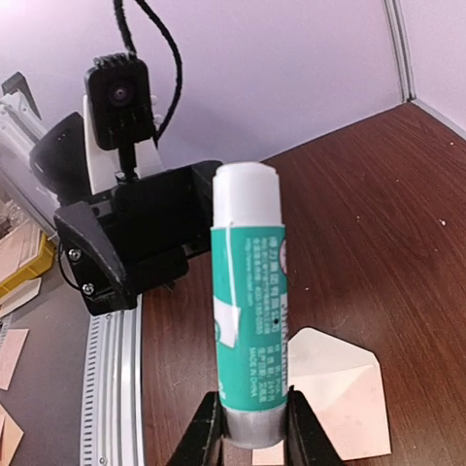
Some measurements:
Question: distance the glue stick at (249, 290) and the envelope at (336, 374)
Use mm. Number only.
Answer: 352

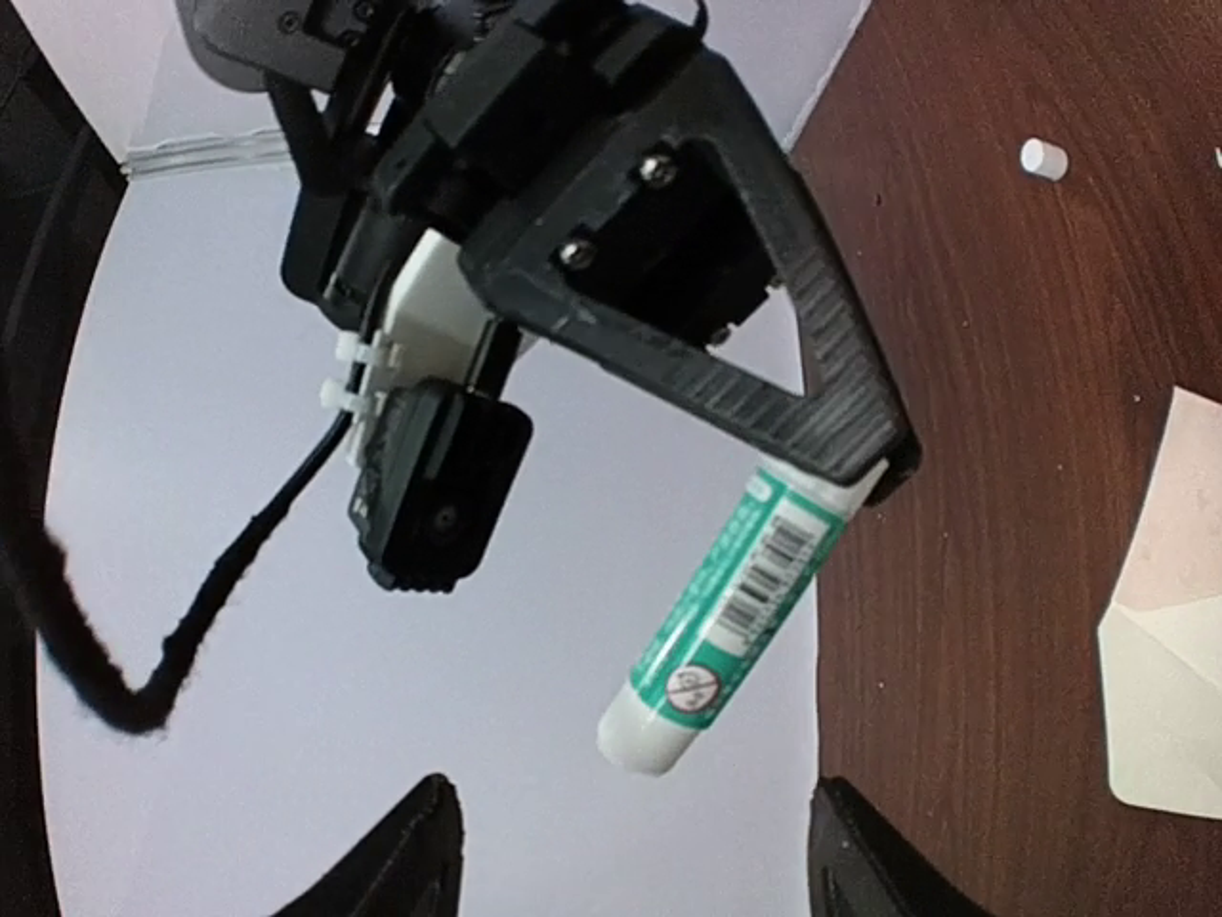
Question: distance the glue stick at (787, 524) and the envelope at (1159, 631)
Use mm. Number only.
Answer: 259

